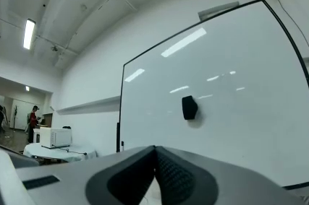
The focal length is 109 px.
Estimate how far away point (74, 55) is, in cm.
289.4
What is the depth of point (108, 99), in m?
1.422
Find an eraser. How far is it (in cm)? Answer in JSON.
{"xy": [189, 108], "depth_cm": 48.8}
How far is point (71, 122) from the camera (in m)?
2.226
